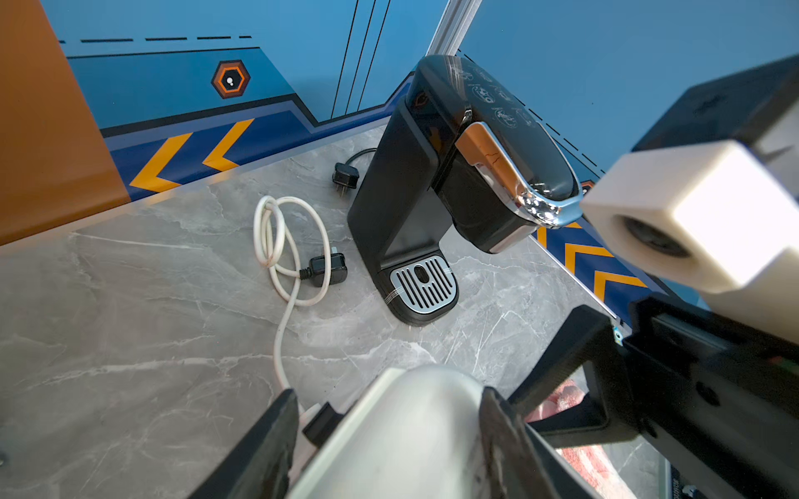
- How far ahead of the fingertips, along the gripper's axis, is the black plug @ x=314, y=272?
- Approx. 9.0 in.
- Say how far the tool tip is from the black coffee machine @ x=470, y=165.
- The black coffee machine @ x=470, y=165 is 8.1 in away.
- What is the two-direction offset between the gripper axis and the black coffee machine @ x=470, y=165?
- Shift 2.8 in to the right and 1.4 in up.
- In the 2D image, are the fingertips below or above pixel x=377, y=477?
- In the 2D image, the fingertips are above pixel x=377, y=477.
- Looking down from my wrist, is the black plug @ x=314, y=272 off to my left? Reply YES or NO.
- YES
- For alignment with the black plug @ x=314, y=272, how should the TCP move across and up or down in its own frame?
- In the end effector's frame, pointing the fingers straight at the black plug @ x=314, y=272 calls for a shift of 3.7 in to the left and 3.7 in down.
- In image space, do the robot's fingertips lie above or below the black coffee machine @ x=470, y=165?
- The robot's fingertips appear below the black coffee machine @ x=470, y=165 in the frame.
